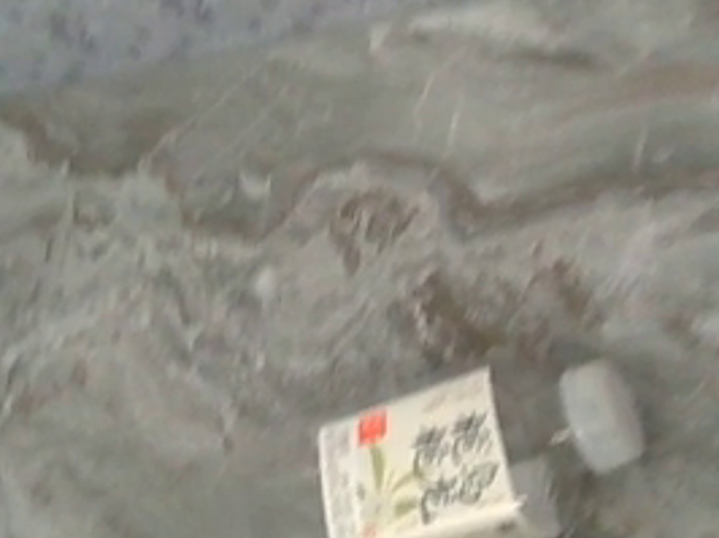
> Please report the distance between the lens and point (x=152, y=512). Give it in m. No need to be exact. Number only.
0.55
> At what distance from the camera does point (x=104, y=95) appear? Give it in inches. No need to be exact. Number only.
30
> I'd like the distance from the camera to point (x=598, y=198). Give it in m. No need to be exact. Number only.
0.48
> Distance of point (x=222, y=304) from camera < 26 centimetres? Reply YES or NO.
NO
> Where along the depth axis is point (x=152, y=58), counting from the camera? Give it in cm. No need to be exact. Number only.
76
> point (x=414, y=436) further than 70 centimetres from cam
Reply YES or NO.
NO
